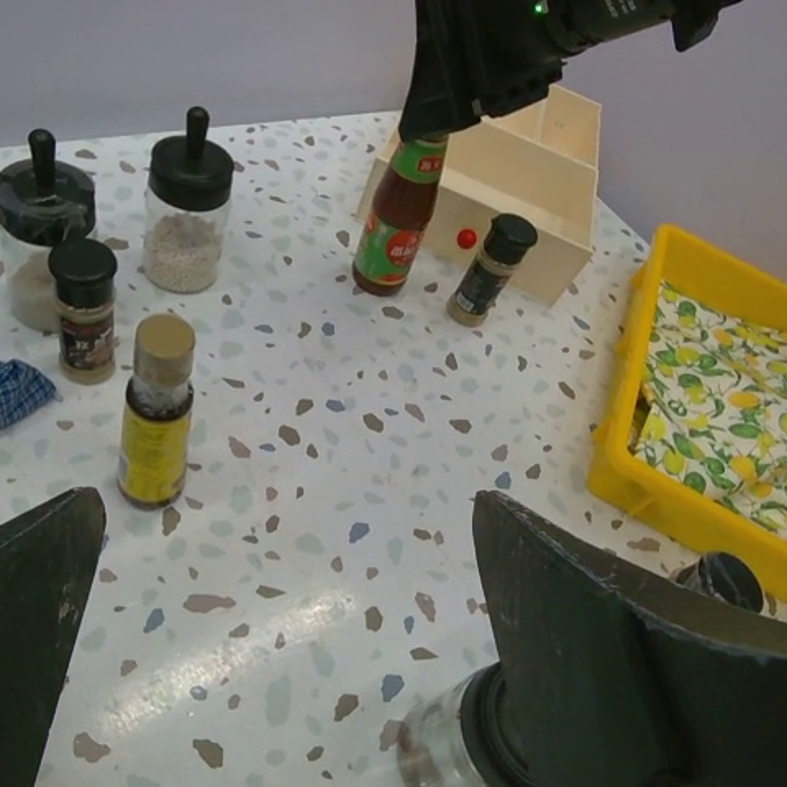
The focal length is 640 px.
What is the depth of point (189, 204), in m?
0.47
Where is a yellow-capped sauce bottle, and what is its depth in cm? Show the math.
Position in the image: (159, 394)
Opposite edges: (125, 407), (191, 414)
Span in pixels = sqrt((191 - 125)^2 + (414 - 407)^2) = 66 px
True span ≈ 3.4 cm
Distance from the camera = focal length * true span / span in pixels = 640 * 3.4 / 66 = 33.0 cm
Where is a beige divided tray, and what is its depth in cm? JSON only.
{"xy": [528, 163], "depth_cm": 72.1}
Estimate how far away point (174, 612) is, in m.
0.38
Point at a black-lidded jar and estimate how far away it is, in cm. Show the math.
Position in the image: (84, 266)
Opposite edges: (59, 314), (112, 308)
Span in pixels = sqrt((112 - 59)^2 + (314 - 308)^2) = 53 px
True span ≈ 3.3 cm
Distance from the camera = focal length * true span / span in pixels = 640 * 3.3 / 53 = 39.8 cm
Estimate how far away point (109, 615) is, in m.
0.37
